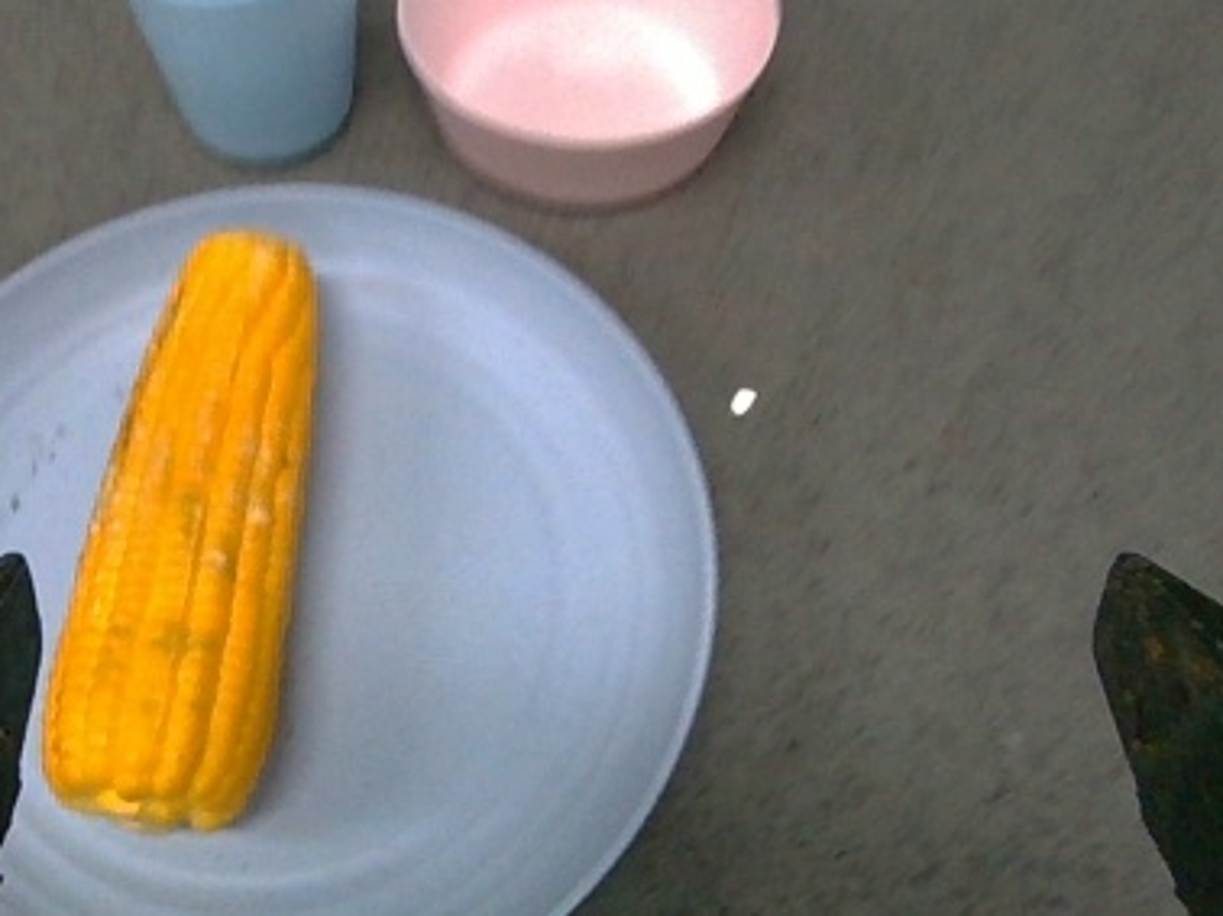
If the camera panned left, would the corn's distance from the centre of the view grow? no
In a selfie-style mirrored version of this photo, is the corn on the left side? no
